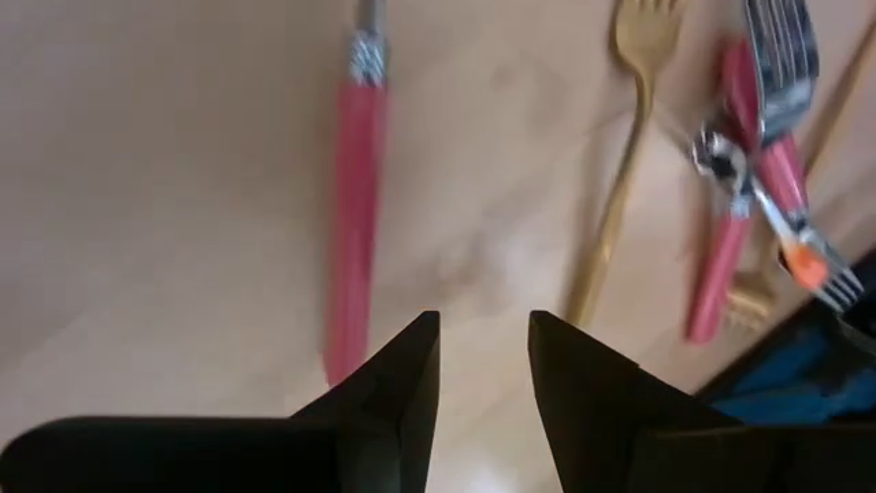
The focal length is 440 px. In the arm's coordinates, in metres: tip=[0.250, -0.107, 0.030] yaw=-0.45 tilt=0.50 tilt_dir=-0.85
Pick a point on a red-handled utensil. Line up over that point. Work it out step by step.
Red-handled utensil: at (357, 206)
Where the gripper would land: (415, 251)
Error right in the image ≈ -0.018 m
Error up in the image ≈ 0.022 m
Image right, in the arm's axes = (cos(yaw), sin(yaw)) = (cos(-0.45), sin(-0.45)) = (0.900, -0.435)
Image up, in the arm's axes = (-sin(yaw), cos(yaw)) = (0.435, 0.900)
Move = error right × image right + error up × image up = -0.018 × (0.900, -0.435) + 0.022 × (0.435, 0.900) = (-0.007, 0.028) m
Goal = tip + move = (0.250, -0.107) + (-0.007, 0.028) = (0.243, -0.079) m
Distance to move = √((-0.007)² + 0.028²) = 0.029 m
Lined up before the move (within 0.02 m)? 0.029 ≥ 0.02, so no
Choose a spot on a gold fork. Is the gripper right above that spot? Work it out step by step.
Gold fork: at (627, 166)
Where the gripper would land: (415, 251)
Error right in the image ≈ 0.083 m
Error up in the image ≈ 0.017 m
Image right, in the arm's axes = (cos(yaw), sin(yaw)) = (cos(-0.45), sin(-0.45)) = (0.900, -0.435)
Image up, in the arm's axes = (-sin(yaw), cos(yaw)) = (0.435, 0.900)
Move = error right × image right + error up × image up = 0.083 × (0.900, -0.435) + 0.017 × (0.435, 0.900) = (0.082, -0.021) m
Goal = tip + move = (0.250, -0.107) + (0.082, -0.021) = (0.332, -0.128) m
Distance to move = √(0.082² + (-0.021)²) = 0.085 m
Lined up (within 0.02 m)? 0.085 ≥ 0.02, so no
